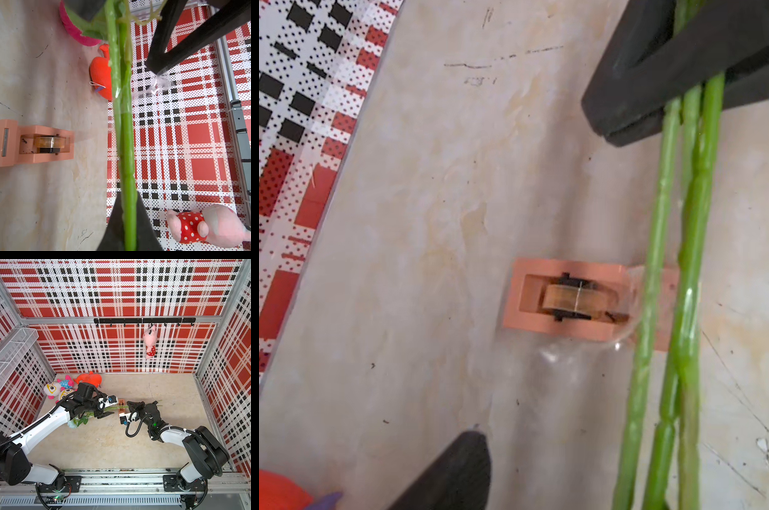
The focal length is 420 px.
Question: For point <344, 471> and point <561, 158>, which is farther from the camera? Reply in plain English.
Answer: I think point <344, 471>.

Question: Along the optical axis, what's the offset from point <540, 156> to point <503, 25>? Round it. Reply in plain English.
Answer: Roughly 0.07 m.

Question: Estimate the camera's range to point <498, 67>. Round it. Reply in plain English.
Answer: Roughly 0.42 m from the viewpoint.

Question: What's the depth of point <751, 342> in this frame? Round it. Reply in plain English.
Answer: 0.24 m or so.

Question: From this vantage point, how far off is point <670, 381>? Round it. Reply in plain English.
Answer: Its depth is about 0.08 m.

